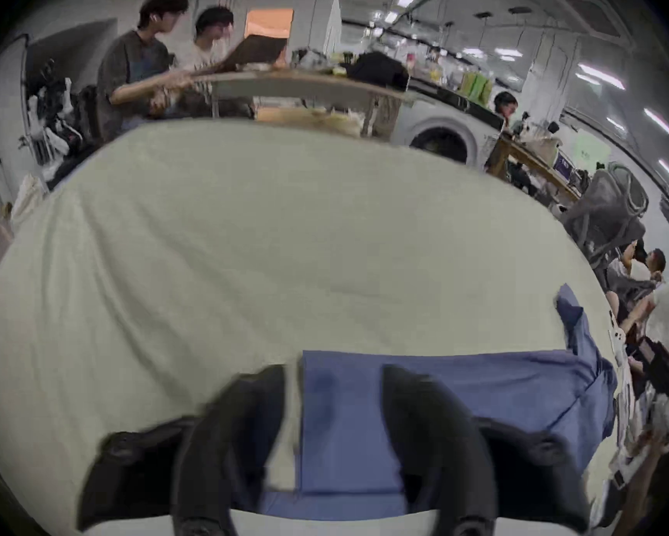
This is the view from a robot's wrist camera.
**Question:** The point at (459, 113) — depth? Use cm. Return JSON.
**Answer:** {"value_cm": 77.9}

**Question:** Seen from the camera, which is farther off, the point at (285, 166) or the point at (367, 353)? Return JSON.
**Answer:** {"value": "point at (285, 166)"}

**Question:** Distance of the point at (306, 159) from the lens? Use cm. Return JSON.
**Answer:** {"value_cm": 41.5}

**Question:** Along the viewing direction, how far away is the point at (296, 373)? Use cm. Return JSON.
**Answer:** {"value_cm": 15.9}

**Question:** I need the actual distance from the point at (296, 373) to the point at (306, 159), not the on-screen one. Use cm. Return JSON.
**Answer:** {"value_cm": 40.1}

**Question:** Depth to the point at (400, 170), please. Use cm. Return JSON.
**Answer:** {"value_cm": 47.6}

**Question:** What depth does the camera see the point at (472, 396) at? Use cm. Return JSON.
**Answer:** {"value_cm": 16.3}

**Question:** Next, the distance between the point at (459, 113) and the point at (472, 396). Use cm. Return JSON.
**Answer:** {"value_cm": 116.2}

